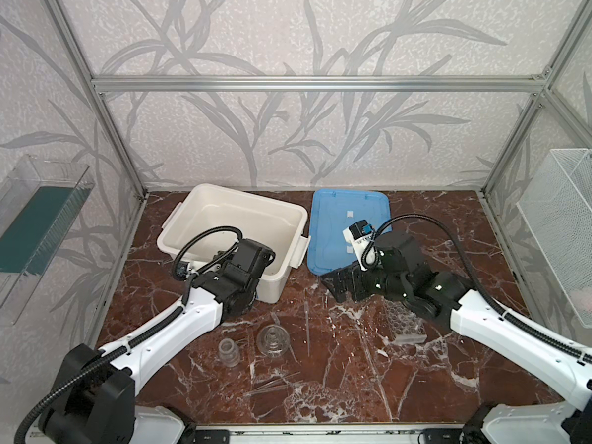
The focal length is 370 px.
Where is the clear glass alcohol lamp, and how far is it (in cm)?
(273, 340), 84.7 cm
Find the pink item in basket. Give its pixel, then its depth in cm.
(588, 299), 73.9 cm
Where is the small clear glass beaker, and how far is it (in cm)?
(228, 352), 81.2 cm
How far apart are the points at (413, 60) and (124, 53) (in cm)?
74.0
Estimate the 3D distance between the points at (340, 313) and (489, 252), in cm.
49.6
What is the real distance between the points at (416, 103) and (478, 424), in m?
0.802
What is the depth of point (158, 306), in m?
0.965
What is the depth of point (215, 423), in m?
0.792
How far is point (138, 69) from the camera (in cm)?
94.9
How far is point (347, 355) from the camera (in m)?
0.882
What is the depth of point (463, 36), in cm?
89.8
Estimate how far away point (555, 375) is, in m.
0.453
